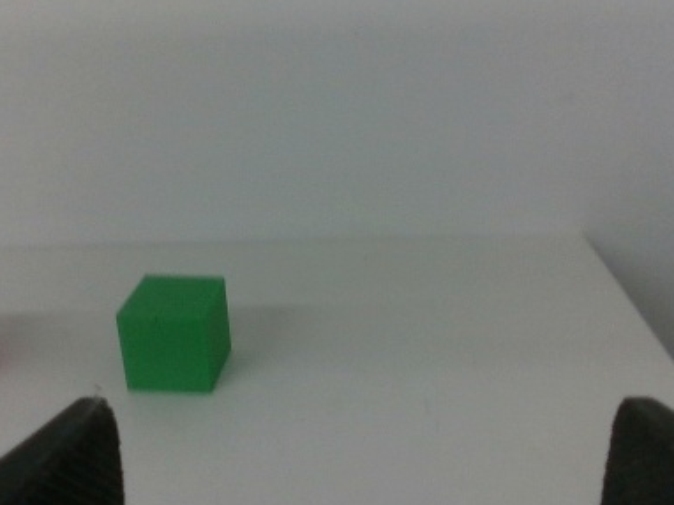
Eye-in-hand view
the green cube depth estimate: 17.6 in
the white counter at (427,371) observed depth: 18.6 in
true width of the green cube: 2.6 in
